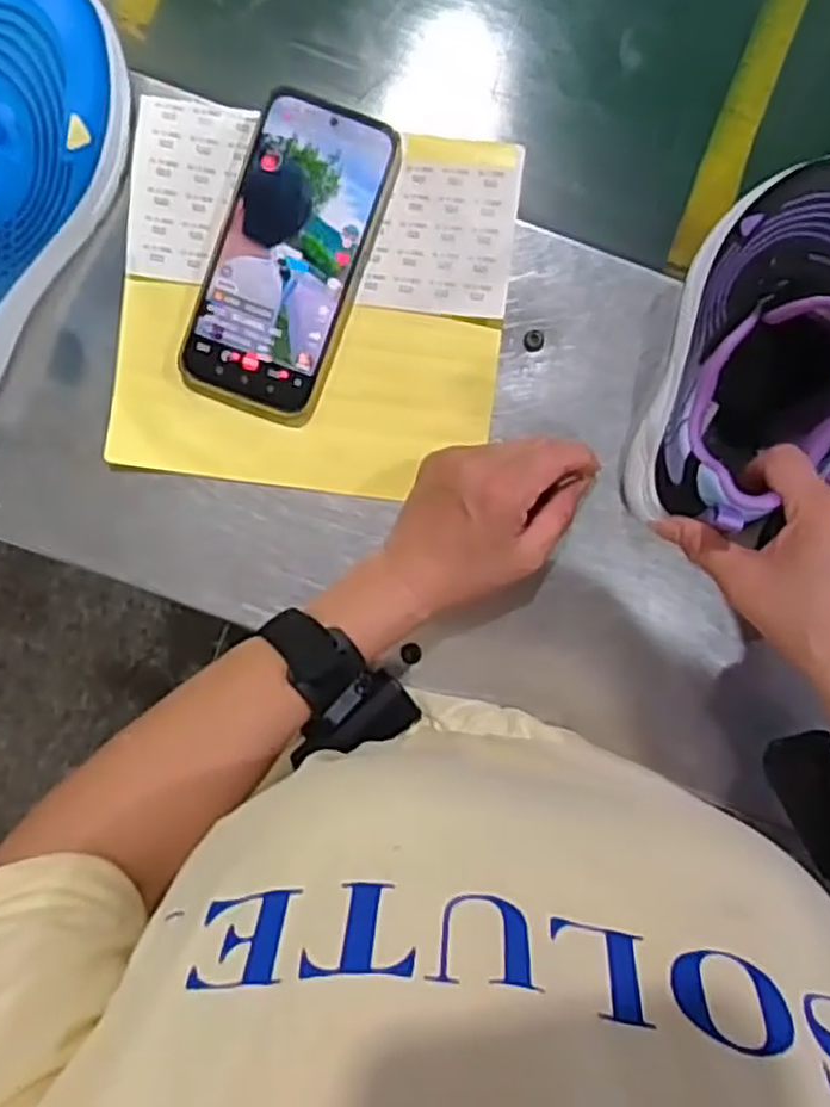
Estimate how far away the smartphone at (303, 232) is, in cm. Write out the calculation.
Opposite edges: (342, 107), (240, 401)
Actual size across the view ≈ 16.9 cm
Apparent size = √((342 − 240)² + (401 − 107)²) = 311 px
Focal length ≈ 840 px
Distance = focal length × actual size ÷ apparent size = 840 × 16.9 ÷ 311 = 45.6 cm
